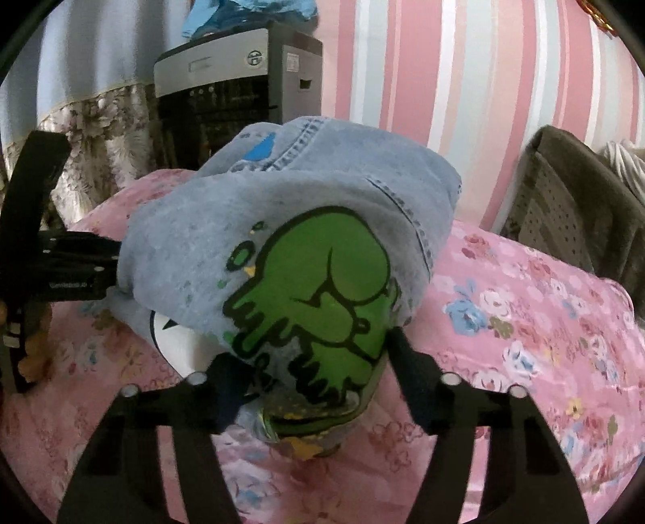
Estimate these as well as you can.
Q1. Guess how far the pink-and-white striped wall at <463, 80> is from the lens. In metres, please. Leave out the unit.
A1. 0.446

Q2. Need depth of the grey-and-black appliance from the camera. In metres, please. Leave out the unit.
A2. 0.382

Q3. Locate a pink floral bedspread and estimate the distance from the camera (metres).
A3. <524, 322>, 0.168 m

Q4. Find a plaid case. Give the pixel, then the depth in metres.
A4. plaid case not visible

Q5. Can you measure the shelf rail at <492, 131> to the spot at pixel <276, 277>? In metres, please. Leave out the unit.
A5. not in this picture

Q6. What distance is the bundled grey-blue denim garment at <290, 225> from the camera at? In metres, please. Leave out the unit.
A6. 0.096

